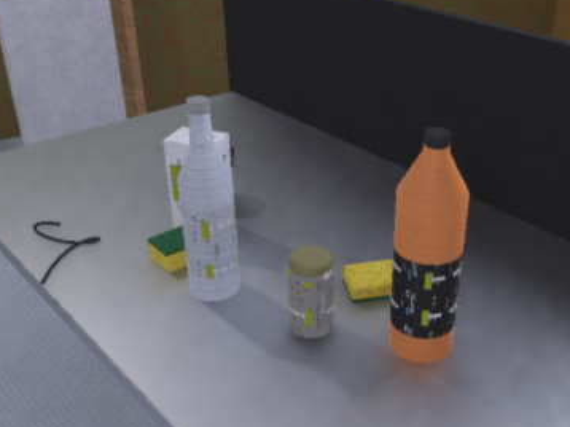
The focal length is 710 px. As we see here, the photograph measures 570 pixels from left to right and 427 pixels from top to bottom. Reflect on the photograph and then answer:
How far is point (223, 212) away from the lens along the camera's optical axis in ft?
3.296

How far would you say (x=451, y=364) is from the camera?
3.030ft

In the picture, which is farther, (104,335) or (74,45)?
(74,45)

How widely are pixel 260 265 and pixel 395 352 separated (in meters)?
0.295

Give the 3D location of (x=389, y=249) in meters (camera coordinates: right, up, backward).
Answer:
(0.175, -0.060, -1.177)

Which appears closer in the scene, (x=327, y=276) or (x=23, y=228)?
(x=327, y=276)

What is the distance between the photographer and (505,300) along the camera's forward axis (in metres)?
1.041

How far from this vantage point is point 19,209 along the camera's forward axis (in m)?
1.337

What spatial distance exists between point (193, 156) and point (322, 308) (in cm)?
26.9

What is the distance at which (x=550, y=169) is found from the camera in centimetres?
116.6

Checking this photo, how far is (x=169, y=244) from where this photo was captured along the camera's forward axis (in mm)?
1142

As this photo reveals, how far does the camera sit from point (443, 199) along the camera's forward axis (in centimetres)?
81.5

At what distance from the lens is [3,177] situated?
145.5 centimetres

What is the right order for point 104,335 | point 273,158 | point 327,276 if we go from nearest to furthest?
point 327,276, point 104,335, point 273,158

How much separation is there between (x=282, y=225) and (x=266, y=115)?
53.4 cm

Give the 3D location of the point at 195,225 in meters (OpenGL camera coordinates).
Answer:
(-0.125, -0.017, -1.007)

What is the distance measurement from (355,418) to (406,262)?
198 millimetres
